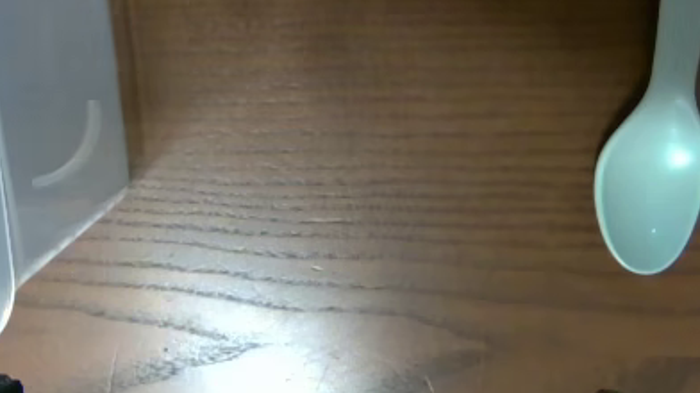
[INFO] estimated 3D distance, the spot at pixel (227,104) to the spot at pixel (472,277): 4 inches.
[INFO] camera depth of the spot at pixel (308,147): 8 inches.
[INFO] range to the spot at pixel (227,104): 8 inches.
[INFO] distance from camera to the spot at pixel (454,343): 8 inches.
[INFO] estimated depth of the spot at pixel (166,361): 8 inches.
